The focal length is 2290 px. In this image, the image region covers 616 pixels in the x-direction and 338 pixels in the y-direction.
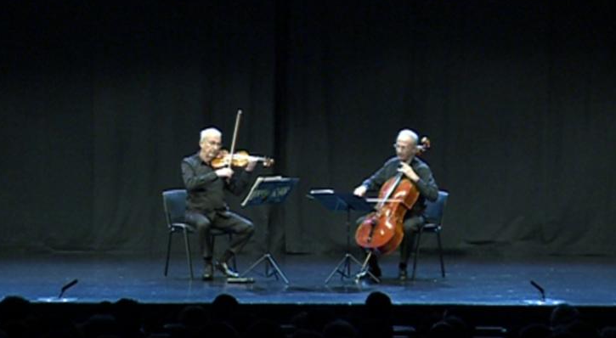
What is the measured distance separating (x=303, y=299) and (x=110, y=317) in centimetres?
572

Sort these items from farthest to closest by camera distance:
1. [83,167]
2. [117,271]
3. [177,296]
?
[83,167] > [117,271] > [177,296]

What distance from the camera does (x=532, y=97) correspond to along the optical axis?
2280 cm

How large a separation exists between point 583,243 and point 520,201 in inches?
29.5

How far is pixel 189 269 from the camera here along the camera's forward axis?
19530mm

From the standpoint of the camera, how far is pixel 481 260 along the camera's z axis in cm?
2177

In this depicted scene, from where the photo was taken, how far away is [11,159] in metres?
22.6

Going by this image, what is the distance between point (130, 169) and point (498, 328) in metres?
9.08

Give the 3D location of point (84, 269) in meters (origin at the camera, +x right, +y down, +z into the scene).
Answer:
(-1.91, 0.86, 19.49)

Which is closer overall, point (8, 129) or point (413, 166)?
point (413, 166)

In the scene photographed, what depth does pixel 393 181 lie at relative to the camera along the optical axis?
17.7 metres

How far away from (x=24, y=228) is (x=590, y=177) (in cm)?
567

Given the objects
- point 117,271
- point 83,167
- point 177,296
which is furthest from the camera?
point 83,167

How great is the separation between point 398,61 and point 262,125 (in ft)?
4.86

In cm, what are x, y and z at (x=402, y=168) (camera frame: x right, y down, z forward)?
(72, 0, 1750)

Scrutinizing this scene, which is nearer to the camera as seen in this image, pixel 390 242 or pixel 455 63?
pixel 390 242

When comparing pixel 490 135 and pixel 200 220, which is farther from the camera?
pixel 490 135

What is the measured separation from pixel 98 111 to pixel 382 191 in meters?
5.68

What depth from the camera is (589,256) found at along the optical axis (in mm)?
22613

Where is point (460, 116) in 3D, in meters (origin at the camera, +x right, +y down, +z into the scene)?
(1.51, -0.52, 22.78)

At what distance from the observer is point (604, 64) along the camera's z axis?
22.8 m

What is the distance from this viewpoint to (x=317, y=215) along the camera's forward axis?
2284 cm

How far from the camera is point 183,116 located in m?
22.7
